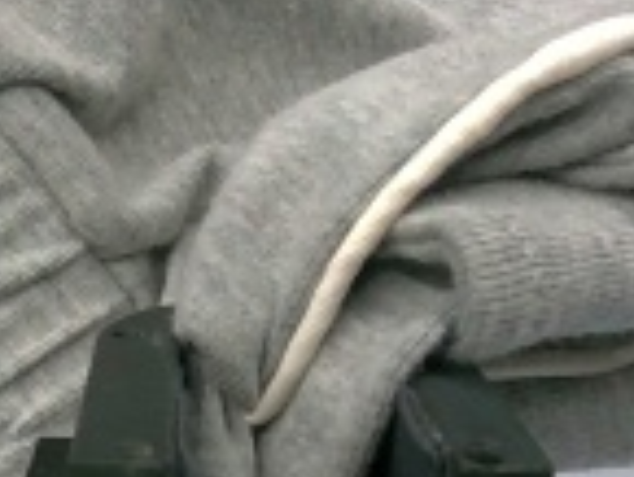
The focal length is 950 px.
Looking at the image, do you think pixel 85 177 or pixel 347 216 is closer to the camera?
pixel 347 216

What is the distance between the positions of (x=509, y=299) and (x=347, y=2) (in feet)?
0.146

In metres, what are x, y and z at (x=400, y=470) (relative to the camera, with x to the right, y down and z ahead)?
(0.007, 0.019, 0.077)

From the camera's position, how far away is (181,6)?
111 millimetres

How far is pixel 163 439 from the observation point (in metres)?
0.071

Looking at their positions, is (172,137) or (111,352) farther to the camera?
(172,137)

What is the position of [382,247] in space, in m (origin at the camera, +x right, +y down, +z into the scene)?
(0.005, 0.001, 0.084)

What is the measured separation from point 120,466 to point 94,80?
5.1cm

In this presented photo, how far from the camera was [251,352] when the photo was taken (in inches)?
3.38

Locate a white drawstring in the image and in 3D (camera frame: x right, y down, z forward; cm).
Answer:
[487, 120], at (1.4, -1.0, 8.2)

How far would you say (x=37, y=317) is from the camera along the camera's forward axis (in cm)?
10.2

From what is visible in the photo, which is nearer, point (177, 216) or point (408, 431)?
point (408, 431)

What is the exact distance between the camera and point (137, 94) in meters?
0.110

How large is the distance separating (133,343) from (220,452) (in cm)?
1.3

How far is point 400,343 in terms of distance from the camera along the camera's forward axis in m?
0.081

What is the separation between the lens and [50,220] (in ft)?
0.345

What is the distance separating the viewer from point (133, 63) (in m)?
0.108

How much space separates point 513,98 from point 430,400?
26 millimetres
